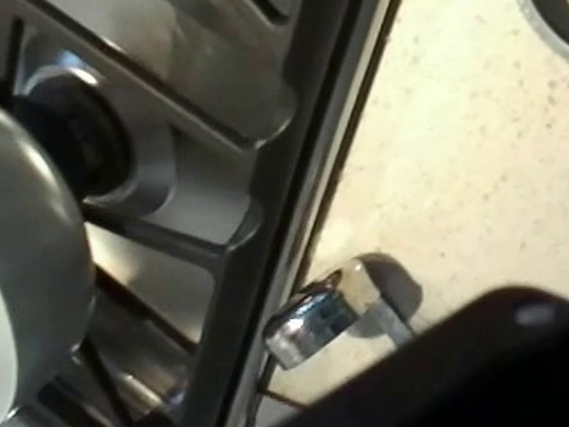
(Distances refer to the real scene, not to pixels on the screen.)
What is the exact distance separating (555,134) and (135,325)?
29.7 centimetres

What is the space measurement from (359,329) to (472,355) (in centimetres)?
40.6

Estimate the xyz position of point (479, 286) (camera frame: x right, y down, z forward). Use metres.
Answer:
(0.085, 0.033, 0.458)

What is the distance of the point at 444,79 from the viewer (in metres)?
0.416

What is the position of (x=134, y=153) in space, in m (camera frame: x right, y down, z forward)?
(-0.077, -0.033, 0.585)

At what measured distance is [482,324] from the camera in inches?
4.61

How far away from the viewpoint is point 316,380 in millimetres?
561

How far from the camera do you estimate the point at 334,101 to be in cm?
43.8

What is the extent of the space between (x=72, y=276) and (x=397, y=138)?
6.68 inches

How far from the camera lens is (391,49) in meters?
0.425

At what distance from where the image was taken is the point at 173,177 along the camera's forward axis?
0.583 meters

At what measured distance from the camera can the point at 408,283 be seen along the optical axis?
0.483 m

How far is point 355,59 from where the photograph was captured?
42.4cm

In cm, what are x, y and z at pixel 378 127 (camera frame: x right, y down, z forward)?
(4.0, -3.7, 45.0)

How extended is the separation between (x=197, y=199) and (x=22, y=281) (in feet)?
0.370

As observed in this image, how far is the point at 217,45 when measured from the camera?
0.524 metres
